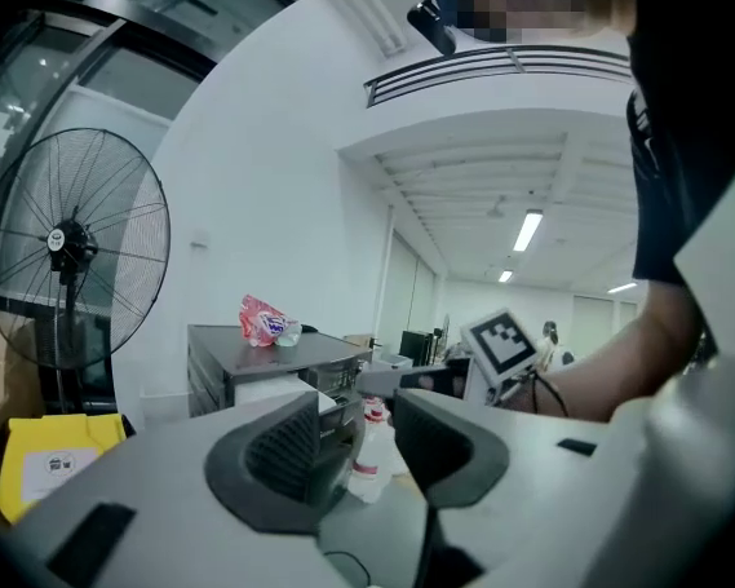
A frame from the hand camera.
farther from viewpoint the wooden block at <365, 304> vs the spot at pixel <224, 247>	Not in view.
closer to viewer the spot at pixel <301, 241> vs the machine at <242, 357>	The machine at <242, 357>.
